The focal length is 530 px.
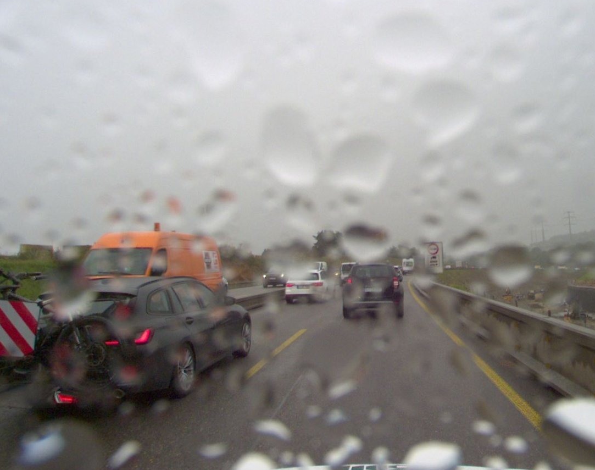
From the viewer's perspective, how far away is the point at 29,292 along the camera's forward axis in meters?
5.04

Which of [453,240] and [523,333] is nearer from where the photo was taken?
[523,333]

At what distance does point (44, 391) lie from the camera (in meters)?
4.96

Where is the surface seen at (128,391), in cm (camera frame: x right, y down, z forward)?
(-162, 153, 547)

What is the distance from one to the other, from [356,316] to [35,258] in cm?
1080

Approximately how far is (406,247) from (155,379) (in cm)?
2963

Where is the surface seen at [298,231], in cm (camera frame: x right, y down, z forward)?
(17, -14, 2224)

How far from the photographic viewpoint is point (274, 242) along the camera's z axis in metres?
22.3

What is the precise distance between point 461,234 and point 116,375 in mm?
30389

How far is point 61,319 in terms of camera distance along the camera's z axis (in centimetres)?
509

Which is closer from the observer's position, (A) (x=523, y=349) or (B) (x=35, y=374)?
(B) (x=35, y=374)

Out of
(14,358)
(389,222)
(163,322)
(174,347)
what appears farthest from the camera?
(389,222)

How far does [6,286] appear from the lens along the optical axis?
16.8 feet

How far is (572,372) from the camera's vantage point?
5259 millimetres

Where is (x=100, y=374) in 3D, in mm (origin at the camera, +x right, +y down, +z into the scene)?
(-1775, 1277, 5152)

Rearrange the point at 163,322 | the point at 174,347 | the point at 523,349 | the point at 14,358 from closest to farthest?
the point at 14,358, the point at 174,347, the point at 163,322, the point at 523,349

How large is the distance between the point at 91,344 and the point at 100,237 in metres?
0.99

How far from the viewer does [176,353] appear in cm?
551

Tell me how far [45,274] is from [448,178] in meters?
30.7

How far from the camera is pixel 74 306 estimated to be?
5.14 meters

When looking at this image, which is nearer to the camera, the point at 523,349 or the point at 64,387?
the point at 64,387

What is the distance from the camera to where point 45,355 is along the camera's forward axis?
5.03m

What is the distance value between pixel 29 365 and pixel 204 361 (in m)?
2.69
